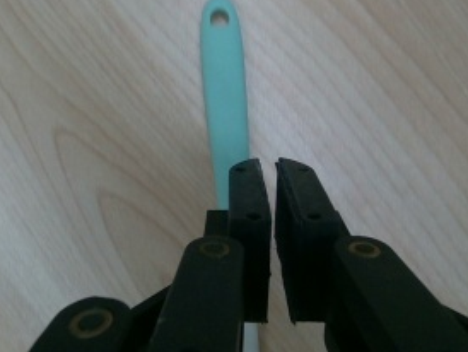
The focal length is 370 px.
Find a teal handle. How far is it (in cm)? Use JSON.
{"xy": [221, 40], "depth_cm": 13.5}
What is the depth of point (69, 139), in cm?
13.7
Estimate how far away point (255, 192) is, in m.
0.084
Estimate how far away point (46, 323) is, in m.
0.139
